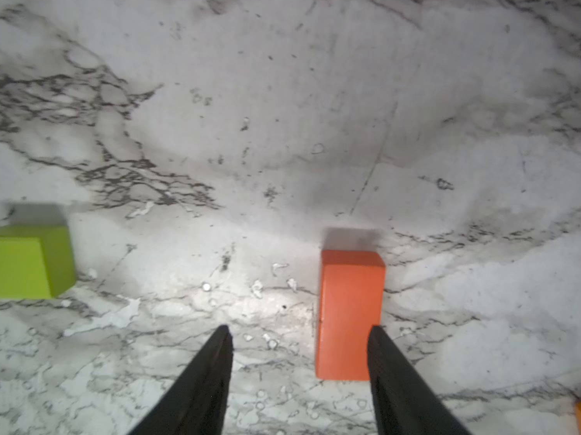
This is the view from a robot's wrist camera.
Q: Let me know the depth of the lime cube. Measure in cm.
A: 11.9 cm.
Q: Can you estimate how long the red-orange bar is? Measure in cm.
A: 6.1 cm.
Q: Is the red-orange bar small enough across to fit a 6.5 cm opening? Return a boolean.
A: True
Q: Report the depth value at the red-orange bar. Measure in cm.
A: 12.4 cm.
